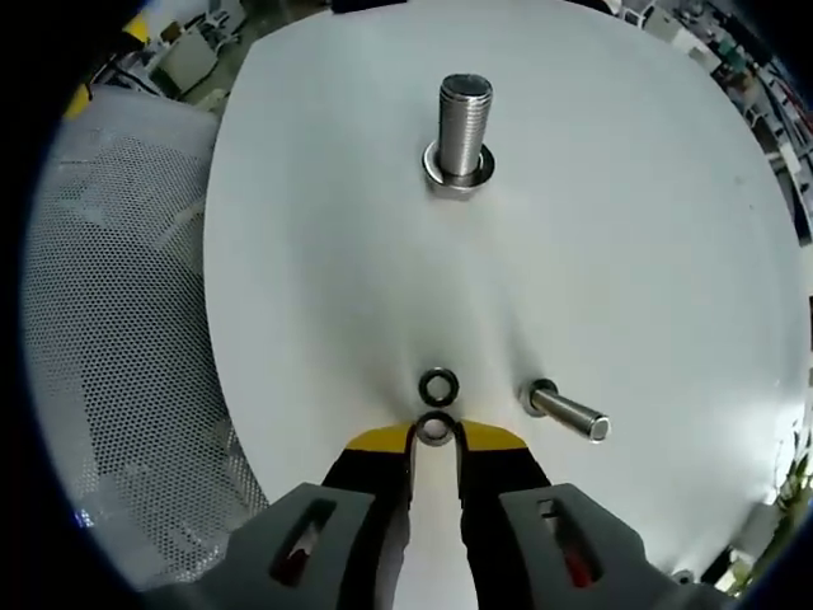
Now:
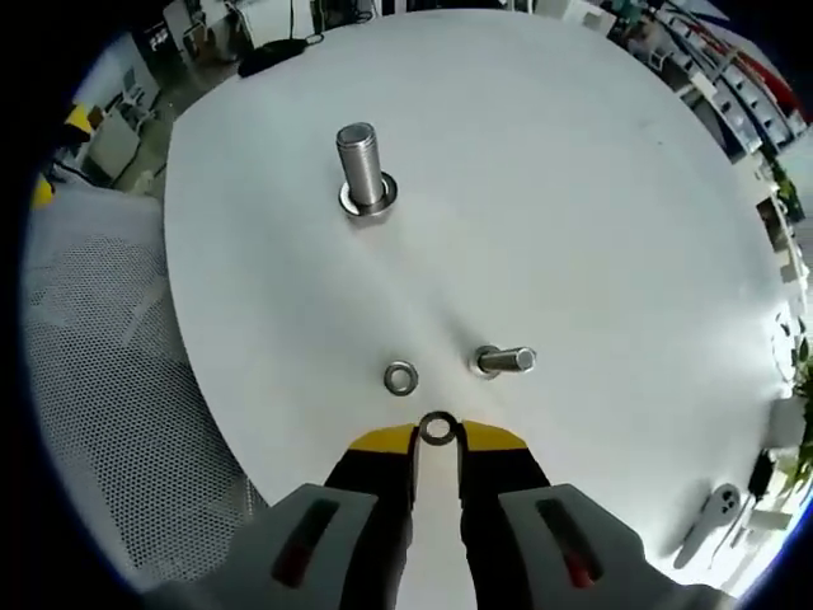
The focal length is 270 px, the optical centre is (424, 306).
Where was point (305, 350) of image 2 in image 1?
[337, 322]
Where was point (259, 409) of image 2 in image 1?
[268, 371]
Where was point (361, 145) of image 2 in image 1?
[471, 101]
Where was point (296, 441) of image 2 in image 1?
[299, 418]
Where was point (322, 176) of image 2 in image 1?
[407, 131]
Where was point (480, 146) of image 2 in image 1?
[588, 151]
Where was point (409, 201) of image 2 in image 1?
[502, 185]
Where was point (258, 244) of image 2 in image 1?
[314, 187]
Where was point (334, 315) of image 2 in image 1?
[382, 293]
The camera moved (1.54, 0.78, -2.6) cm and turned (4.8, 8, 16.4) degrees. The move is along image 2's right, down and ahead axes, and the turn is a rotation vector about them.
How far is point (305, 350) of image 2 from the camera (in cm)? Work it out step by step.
Match in image 1: (337, 322)
Lens distortion: too large to triangulate
Depth by eye ≈ 15.4 cm
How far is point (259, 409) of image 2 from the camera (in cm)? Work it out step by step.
Match in image 1: (268, 371)
Lens distortion: too large to triangulate
Depth by eye ≈ 14.3 cm
